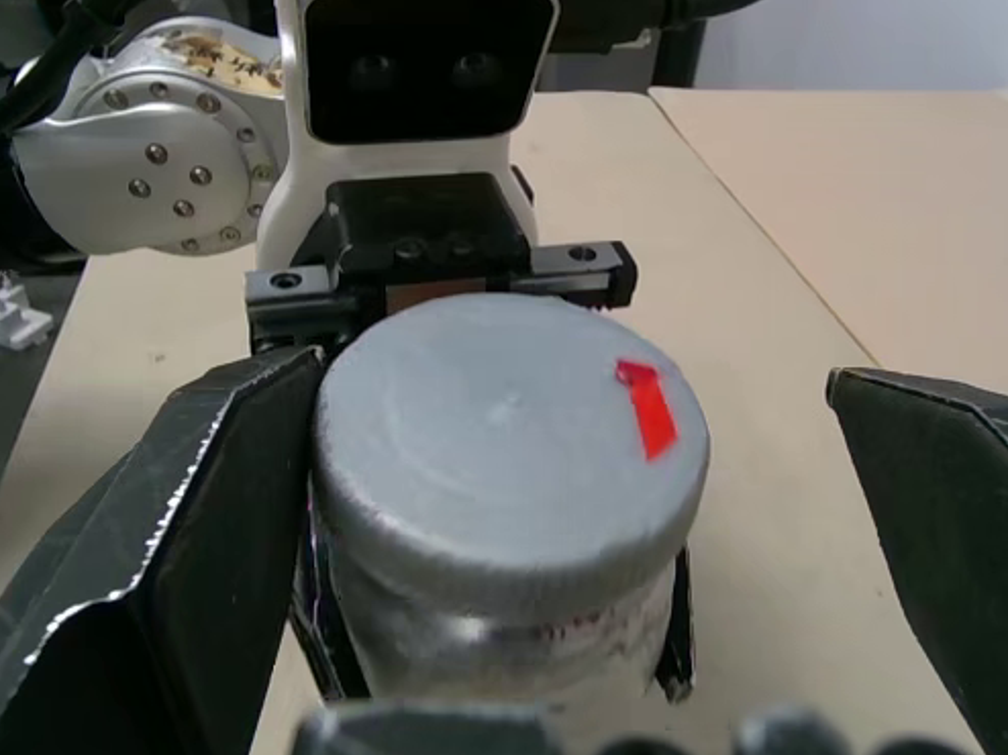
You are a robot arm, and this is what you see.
distance from camera to the grey ribbed lid at x=486, y=480:
8.6 centimetres
the grey ribbed lid at x=486, y=480 breadth:
4.3 centimetres
